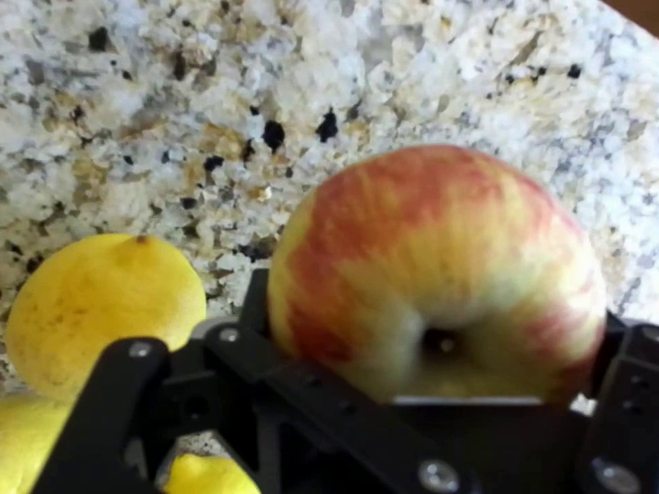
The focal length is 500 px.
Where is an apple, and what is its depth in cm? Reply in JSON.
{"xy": [441, 227], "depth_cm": 9.9}
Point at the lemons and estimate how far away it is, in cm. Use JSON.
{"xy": [104, 309], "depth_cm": 15.9}
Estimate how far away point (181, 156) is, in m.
0.20
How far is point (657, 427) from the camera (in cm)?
8.2
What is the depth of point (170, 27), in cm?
18.2
